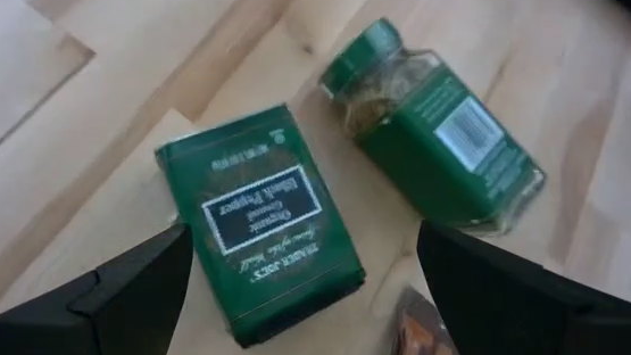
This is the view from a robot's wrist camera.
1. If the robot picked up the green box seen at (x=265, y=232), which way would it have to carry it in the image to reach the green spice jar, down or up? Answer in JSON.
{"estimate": "up"}
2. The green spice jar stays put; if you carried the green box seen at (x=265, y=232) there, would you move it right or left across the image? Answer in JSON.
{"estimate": "right"}
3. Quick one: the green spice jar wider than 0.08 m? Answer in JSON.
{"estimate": false}
